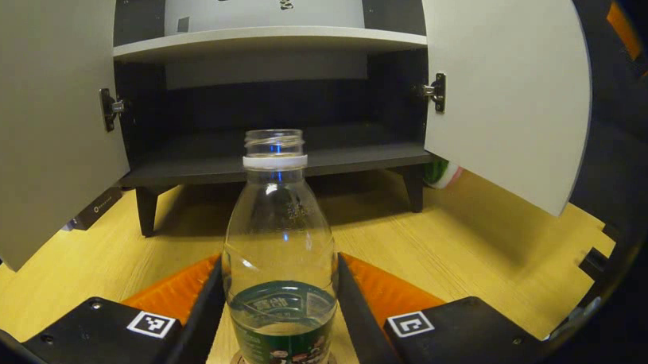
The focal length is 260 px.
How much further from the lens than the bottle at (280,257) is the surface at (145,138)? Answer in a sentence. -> The surface at (145,138) is farther from the camera than the bottle at (280,257) by 9.1 inches.
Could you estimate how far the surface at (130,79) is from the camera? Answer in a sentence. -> The z-distance from the camera to the surface at (130,79) is 10.4 inches.
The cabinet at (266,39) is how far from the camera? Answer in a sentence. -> The z-distance from the camera to the cabinet at (266,39) is 10.4 inches.
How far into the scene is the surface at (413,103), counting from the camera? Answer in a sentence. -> Seen from the camera, the surface at (413,103) lies at a depth of 15.6 inches.
